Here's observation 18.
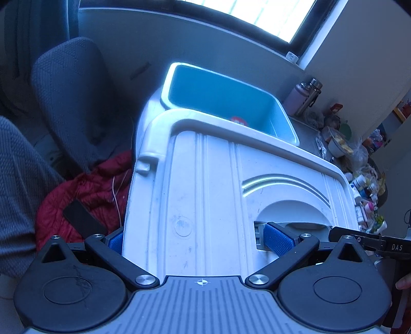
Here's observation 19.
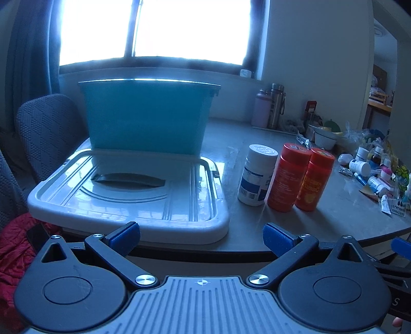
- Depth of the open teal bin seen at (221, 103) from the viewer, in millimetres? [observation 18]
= 536
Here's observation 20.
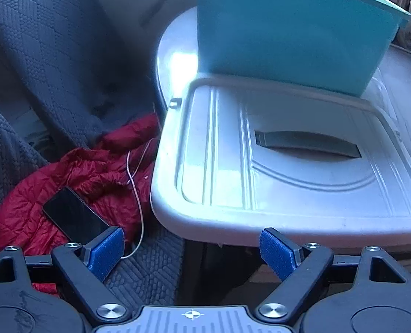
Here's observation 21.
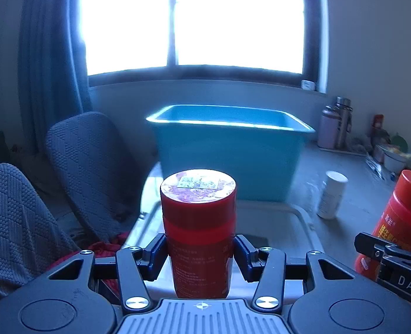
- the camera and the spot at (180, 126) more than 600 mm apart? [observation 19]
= Nope
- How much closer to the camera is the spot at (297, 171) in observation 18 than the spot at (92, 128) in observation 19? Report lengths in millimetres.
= 180
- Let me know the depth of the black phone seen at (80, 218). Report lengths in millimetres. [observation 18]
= 544
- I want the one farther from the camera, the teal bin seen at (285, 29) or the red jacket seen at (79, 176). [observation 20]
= red jacket
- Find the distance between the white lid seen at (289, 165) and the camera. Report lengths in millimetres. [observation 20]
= 270
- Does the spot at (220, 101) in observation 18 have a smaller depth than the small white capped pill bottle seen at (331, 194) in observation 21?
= Nope
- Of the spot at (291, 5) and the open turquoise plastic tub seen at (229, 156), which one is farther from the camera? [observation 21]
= spot at (291, 5)
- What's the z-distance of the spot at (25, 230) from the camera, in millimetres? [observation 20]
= 440
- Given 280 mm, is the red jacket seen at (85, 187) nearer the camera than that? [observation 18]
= Nope
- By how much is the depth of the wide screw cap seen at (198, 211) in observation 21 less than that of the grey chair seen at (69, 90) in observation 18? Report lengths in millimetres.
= 433
